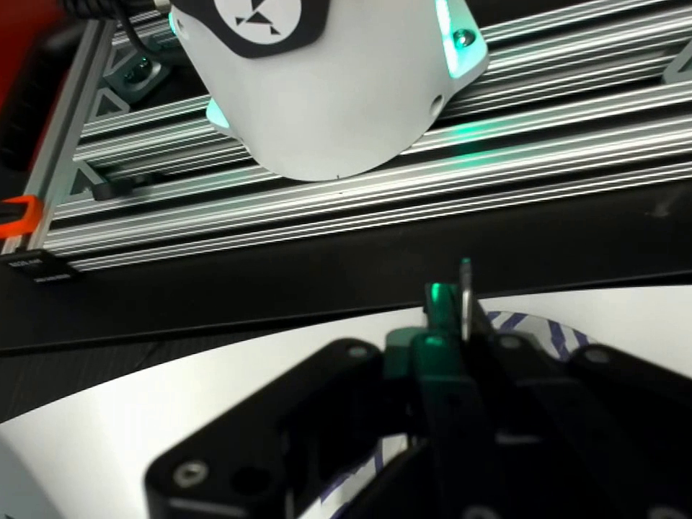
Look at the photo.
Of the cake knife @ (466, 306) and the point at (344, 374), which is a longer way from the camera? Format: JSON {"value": "cake knife @ (466, 306)"}
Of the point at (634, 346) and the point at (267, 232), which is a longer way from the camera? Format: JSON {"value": "point at (267, 232)"}
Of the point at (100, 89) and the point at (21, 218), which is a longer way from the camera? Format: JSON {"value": "point at (100, 89)"}
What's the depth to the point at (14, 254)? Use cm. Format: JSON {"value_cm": 36}
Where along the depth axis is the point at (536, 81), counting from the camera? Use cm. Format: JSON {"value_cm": 32}
